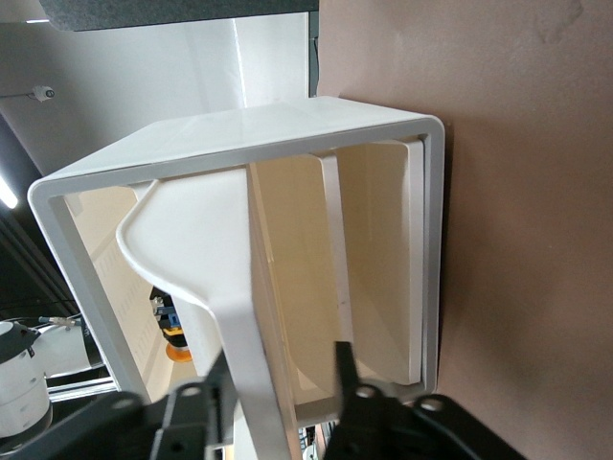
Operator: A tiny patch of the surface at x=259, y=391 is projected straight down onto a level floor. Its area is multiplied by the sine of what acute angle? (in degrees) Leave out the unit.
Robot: 7
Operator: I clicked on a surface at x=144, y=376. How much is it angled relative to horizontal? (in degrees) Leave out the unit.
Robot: 8
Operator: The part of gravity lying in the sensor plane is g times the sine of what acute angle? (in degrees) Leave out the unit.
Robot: 83
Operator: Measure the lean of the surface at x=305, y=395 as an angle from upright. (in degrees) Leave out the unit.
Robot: 4
